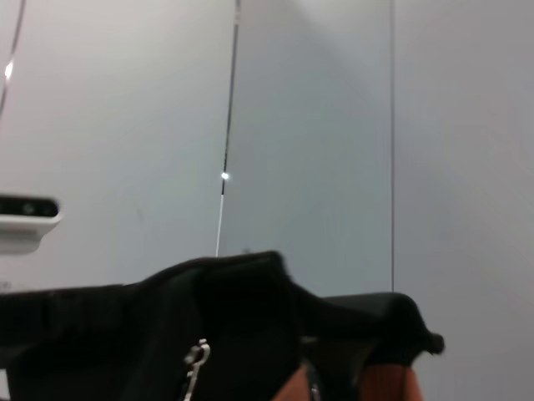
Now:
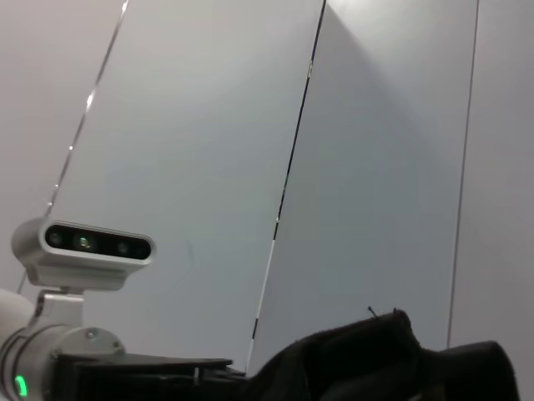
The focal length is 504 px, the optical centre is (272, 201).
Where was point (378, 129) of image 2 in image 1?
[316, 74]
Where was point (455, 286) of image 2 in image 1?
[397, 221]
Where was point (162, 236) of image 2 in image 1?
[108, 199]
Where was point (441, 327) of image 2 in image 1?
[386, 260]
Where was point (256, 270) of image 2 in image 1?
[208, 225]
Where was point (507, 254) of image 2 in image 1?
[442, 185]
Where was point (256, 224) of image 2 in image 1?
[204, 180]
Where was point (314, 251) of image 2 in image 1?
[264, 202]
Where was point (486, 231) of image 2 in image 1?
[421, 166]
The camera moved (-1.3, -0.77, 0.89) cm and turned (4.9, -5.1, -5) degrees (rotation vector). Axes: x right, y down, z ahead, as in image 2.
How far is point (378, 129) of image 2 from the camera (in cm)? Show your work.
In image 1: (316, 74)
Lens distortion: small
Without the rotation = (316, 74) rotated by (-4.9, 5.1, 5) degrees = (370, 124)
Disparity in x = 370 - 378 = -8 px, too small to triangulate
Depth by eye ~ 86.8 cm
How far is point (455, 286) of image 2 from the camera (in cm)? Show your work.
In image 1: (397, 221)
Lens distortion: small
Without the rotation = (397, 221) rotated by (-4.9, 5.1, 5) degrees = (443, 279)
Disparity in x = 443 - 455 = -12 px
Pixels from centre = 443 - 272 = 171 px
Depth = (focal length * move right - pixels from centre * move ahead) / disparity = (504 * (-1.3) - 171 * 0.89) / (-12) = (-655.2 - 152.19) / (-12) = -807.39 / (-12) = 67.3 cm
